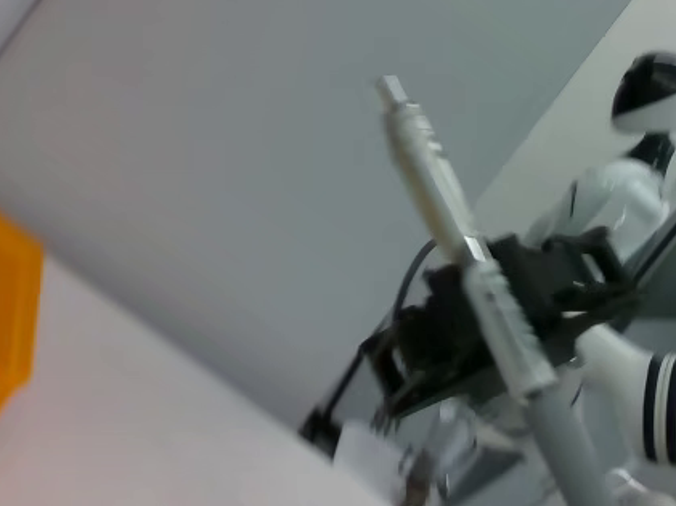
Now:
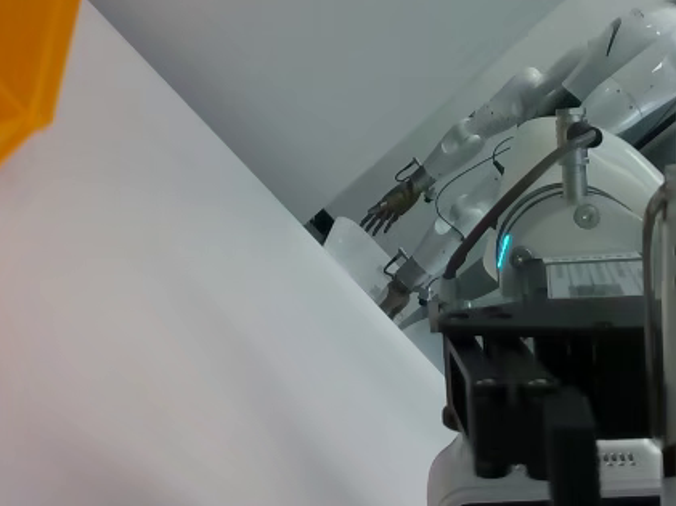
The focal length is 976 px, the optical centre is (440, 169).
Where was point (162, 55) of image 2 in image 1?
[135, 298]
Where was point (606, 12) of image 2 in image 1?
[564, 175]
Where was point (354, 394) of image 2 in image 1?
out of view
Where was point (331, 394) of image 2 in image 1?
out of view
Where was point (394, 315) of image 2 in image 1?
out of view
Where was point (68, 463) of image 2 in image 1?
out of view
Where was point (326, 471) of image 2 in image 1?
out of view
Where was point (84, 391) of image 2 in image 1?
out of view
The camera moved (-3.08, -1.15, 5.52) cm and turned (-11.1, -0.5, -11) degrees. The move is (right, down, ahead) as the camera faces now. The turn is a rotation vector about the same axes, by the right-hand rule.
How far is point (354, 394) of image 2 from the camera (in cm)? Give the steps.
Match in image 1: out of view, so can't triangulate
Depth by eye ~ 66.1 cm
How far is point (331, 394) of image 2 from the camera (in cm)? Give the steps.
Match in image 1: out of view, so can't triangulate
Depth by eye ~ 63.6 cm
